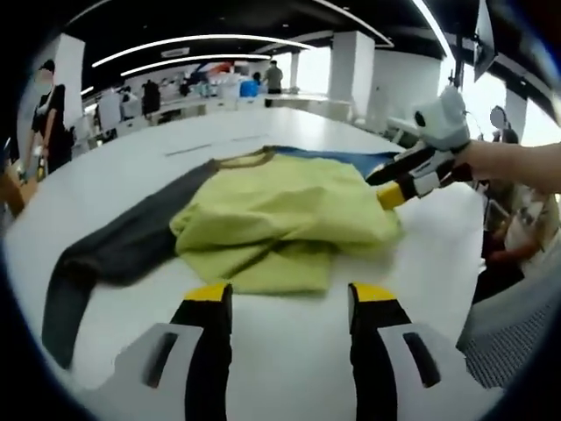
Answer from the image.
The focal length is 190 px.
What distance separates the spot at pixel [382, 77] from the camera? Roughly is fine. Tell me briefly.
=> Looks like 328 centimetres.
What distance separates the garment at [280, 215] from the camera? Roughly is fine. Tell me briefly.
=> Looks like 18 centimetres.
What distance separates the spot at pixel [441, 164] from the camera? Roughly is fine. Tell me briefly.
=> Looks like 16 centimetres.
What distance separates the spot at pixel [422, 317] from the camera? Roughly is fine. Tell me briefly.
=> Looks like 11 centimetres.
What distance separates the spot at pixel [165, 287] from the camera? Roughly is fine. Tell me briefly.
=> Looks like 13 centimetres.
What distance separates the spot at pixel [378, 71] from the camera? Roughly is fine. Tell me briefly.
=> Looks like 328 centimetres.
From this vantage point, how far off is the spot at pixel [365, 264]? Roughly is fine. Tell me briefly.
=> Somewhere near 16 centimetres.
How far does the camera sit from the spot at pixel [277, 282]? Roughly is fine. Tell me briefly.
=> I'd estimate 14 centimetres.
